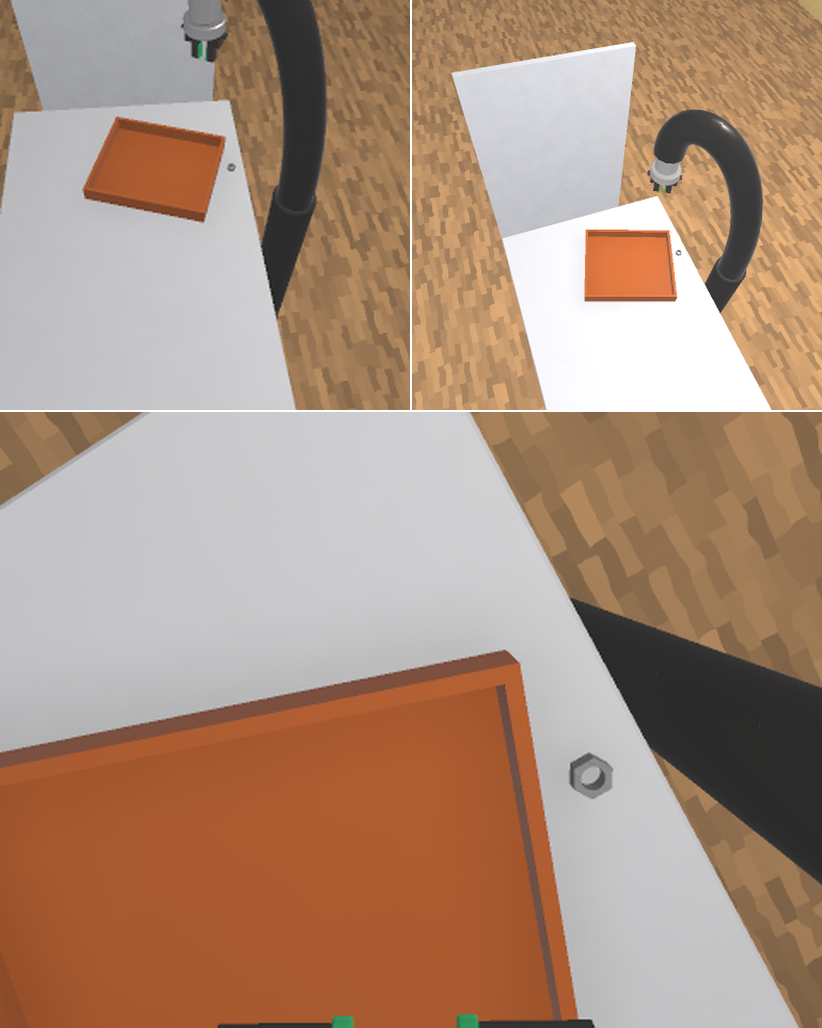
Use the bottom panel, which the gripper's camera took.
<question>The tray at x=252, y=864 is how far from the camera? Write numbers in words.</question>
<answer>Thirty-four centimetres</answer>
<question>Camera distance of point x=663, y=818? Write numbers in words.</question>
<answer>Thirty-five centimetres</answer>
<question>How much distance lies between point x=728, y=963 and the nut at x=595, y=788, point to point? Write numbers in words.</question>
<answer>Eleven centimetres</answer>
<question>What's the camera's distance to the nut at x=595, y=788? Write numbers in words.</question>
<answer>Thirty-three centimetres</answer>
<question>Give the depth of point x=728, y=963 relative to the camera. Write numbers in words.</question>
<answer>Thirty-six centimetres</answer>
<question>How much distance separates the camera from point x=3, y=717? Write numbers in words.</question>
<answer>Thirty-two centimetres</answer>
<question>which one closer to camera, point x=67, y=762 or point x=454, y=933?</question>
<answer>Point x=67, y=762</answer>
